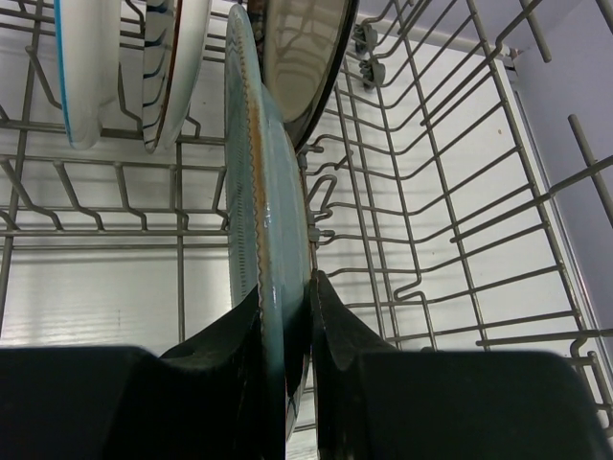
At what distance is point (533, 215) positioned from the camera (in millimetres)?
493

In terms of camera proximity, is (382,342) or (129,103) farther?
(129,103)

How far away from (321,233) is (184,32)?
0.20 m

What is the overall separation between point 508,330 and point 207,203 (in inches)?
13.67

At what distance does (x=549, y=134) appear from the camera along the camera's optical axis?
573 mm

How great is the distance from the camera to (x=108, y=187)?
0.30 m

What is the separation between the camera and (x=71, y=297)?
0.28 m

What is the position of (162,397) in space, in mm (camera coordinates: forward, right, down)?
(40, -15, 17)

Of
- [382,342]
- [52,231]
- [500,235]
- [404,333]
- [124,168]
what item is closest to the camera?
[382,342]

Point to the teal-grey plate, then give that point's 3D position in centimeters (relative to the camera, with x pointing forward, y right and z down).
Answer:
[262,192], at (10.3, -1.2, -1.1)

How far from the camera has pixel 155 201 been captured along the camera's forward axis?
1.008 feet

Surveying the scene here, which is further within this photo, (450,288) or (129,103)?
(450,288)

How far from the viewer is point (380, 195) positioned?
0.39m

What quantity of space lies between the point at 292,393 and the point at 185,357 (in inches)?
1.96

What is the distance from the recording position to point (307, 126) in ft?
0.73

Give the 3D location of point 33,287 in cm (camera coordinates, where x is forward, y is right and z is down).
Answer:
(26.8, -19.7, 3.9)

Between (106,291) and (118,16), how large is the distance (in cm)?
19.5

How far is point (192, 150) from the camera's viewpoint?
1.068 feet
